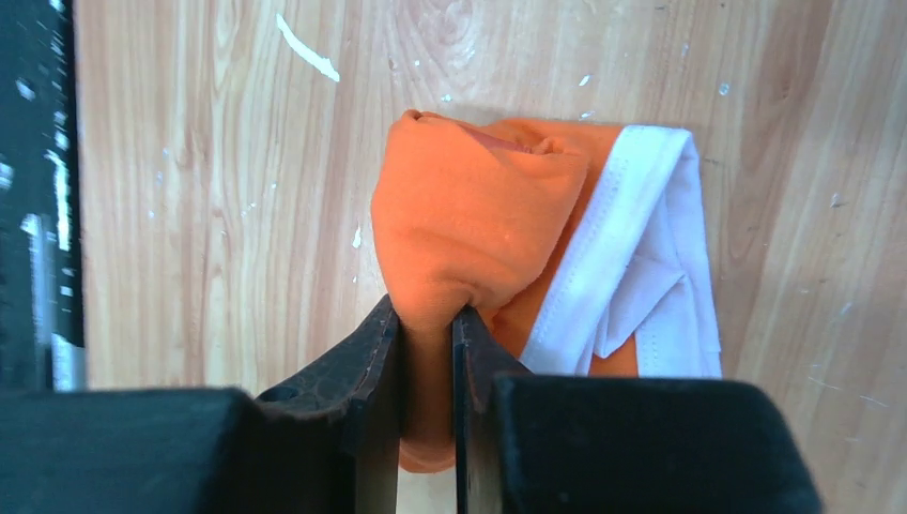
<question>Which horizontal side of the orange fabric near (482, 192) does the robot's hand occupy in the photo? Return JSON.</question>
<answer>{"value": "left"}</answer>
<question>When the white scrap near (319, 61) is moved to the orange fabric near (482, 192), does it go right or left in the photo? Return JSON.</question>
<answer>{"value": "right"}</answer>
<question>To get to the orange fabric near (482, 192), does the white scrap need to travel up or down in the frame? Return JSON.</question>
<answer>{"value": "down"}</answer>
